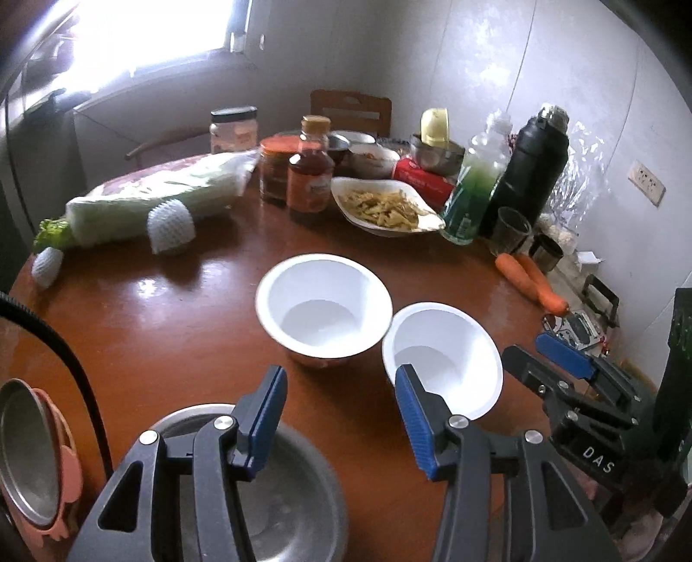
camera range to the surface at (381,231) (millimetres) = 359
depth to the round desk near (172,328) (millimetres) = 227
depth at the surface at (480,382) (millimetres) = 202
the surface at (161,131) depth (millimetres) = 811
